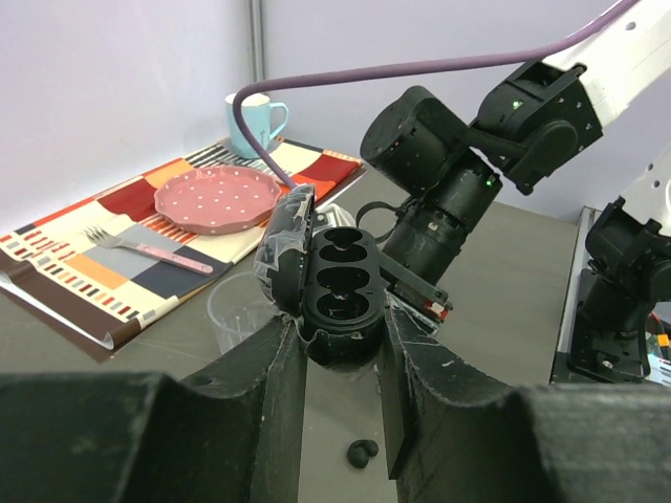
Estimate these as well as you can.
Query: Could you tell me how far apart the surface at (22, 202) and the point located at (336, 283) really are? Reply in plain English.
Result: My estimate is 26.6 in.
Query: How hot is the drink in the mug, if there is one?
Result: I can't tell the temperature of a drink from the photo.
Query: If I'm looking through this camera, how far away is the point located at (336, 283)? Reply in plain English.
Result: 5.1 in, roughly.
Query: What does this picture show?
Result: A robot's black gripper fingers reach over a grey table with a patterned mat, a plate, a fork, a mug and a clear cup, with black and white robot arm parts nearby.
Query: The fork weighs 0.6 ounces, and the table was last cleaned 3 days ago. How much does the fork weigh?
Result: The fork weighs 0.6 ounces.
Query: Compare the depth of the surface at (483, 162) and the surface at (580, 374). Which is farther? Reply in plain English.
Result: I'd go with the surface at (580, 374).
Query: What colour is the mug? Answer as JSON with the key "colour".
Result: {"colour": "light blue"}
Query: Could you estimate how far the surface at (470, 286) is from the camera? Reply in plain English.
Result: About 21.4 in.
